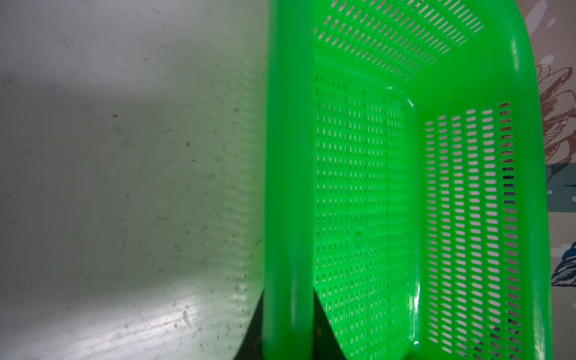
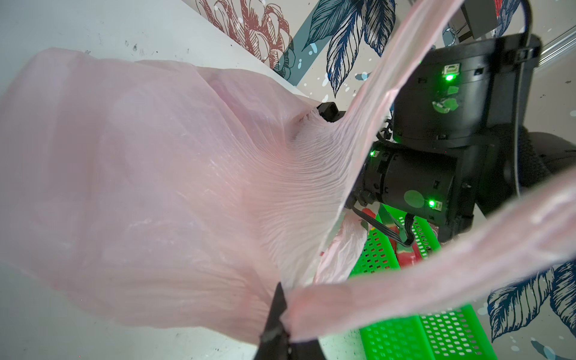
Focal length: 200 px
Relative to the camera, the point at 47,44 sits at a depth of 20.3 centimetres.
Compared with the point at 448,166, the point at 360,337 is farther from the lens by 15.6 centimetres.
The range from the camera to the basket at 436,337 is 37.9 centimetres.
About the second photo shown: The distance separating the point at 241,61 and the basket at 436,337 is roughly 65.7 centimetres.
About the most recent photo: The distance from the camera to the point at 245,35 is 49.7 centimetres.
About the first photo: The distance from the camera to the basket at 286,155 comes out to 6.3 centimetres.
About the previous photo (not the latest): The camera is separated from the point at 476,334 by 19.2 centimetres.
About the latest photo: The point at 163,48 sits 31.6 centimetres from the camera.
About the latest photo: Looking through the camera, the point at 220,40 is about 44.2 centimetres away.
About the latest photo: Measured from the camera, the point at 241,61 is 46.1 centimetres away.
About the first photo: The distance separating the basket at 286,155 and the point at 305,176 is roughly 0.9 centimetres.
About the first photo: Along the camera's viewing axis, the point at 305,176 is 6.4 centimetres out.
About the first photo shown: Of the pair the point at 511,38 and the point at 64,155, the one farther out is the point at 511,38.
